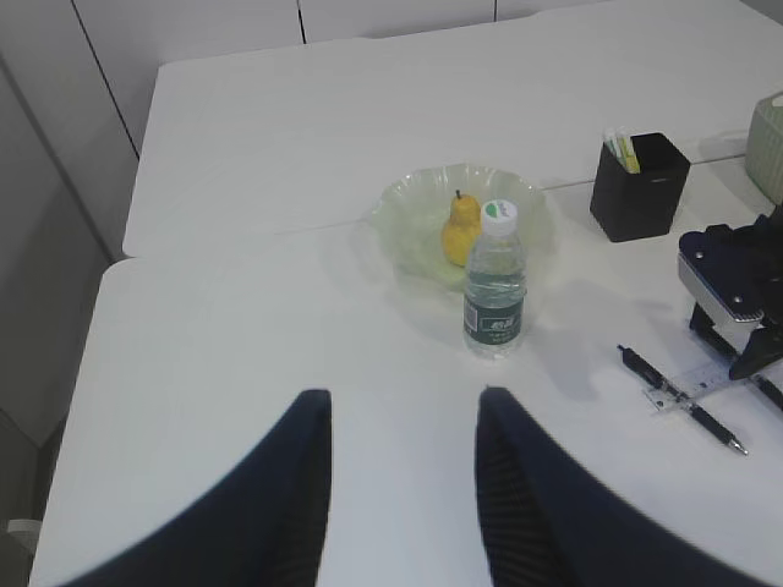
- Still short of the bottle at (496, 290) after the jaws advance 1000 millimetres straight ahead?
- nope
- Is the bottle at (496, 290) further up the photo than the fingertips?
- yep
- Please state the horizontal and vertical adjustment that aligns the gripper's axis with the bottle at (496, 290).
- right by 9.1 centimetres, then down by 14.1 centimetres
